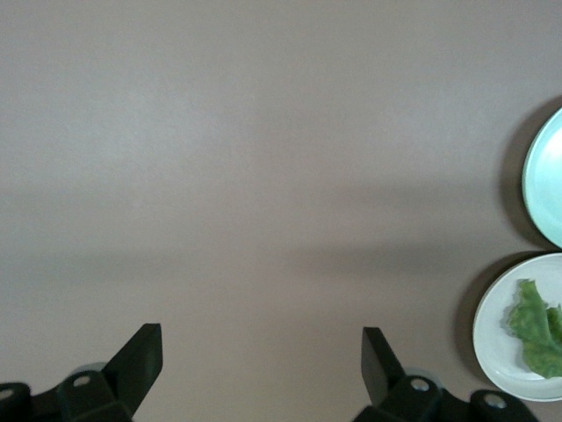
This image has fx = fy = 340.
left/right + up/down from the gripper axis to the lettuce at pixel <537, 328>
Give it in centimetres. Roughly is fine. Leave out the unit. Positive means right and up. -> (+32, -10)
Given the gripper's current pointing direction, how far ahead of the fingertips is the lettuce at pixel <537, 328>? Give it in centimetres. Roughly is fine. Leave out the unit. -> 24
